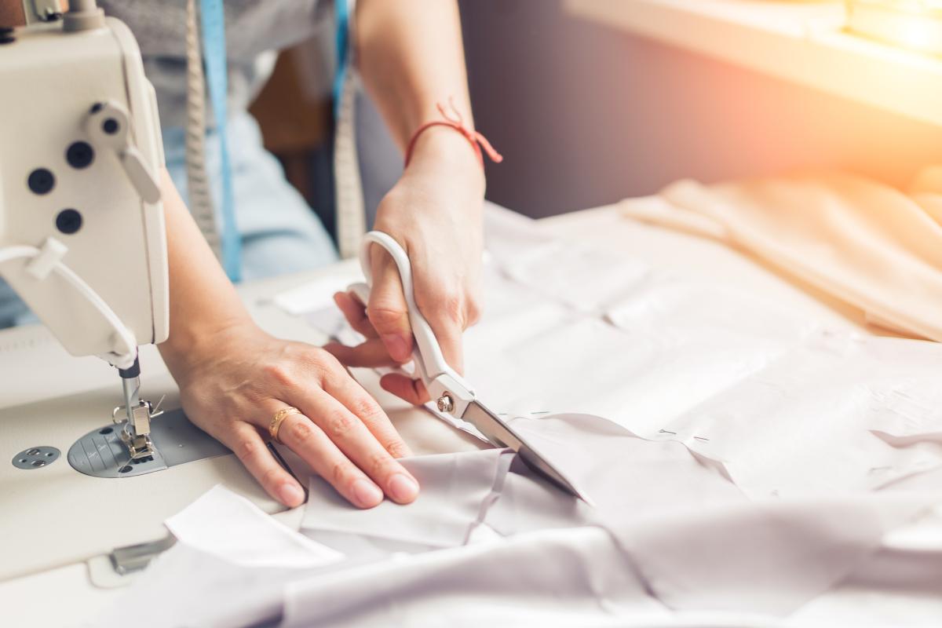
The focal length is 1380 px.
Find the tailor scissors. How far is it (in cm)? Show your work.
Position in the image: (446, 376)
Edges: (361, 250), (587, 502)
Size in pixels = √((587 − 361)² + (502 − 250)²) = 338 px
Real size ≈ 19.6 cm
Depth = focal length × real size / size in pixels = 1380 × 19.6 / 338 = 80.0 cm
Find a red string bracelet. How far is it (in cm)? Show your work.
Position in the image: (458, 127)
Edges: (423, 124), (502, 155)
Size in pixels = √((502 − 423)² + (155 − 124)²) = 85 px
Real size ≈ 5.9 cm
Depth = focal length × real size / size in pixels = 1380 × 5.9 / 85 = 95.8 cm
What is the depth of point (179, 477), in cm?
76.9
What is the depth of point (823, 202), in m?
1.017
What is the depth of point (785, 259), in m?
0.982
